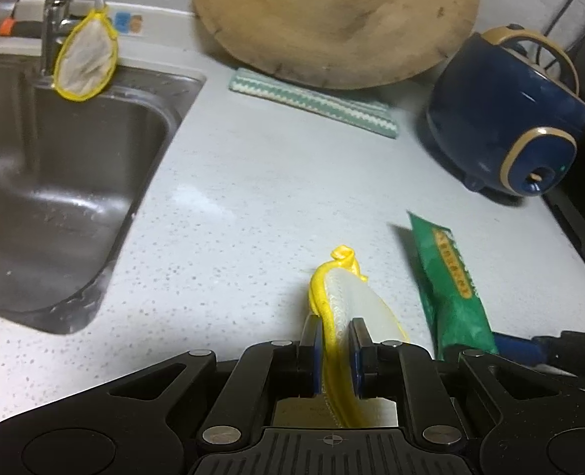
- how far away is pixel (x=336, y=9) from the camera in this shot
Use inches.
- 16.8 in.
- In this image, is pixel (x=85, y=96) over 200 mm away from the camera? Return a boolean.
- True
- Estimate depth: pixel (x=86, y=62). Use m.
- 0.386 m.
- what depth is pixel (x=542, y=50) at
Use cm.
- 46.1 cm.
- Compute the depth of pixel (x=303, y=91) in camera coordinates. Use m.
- 0.468 m.
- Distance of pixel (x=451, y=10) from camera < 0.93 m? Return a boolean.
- True
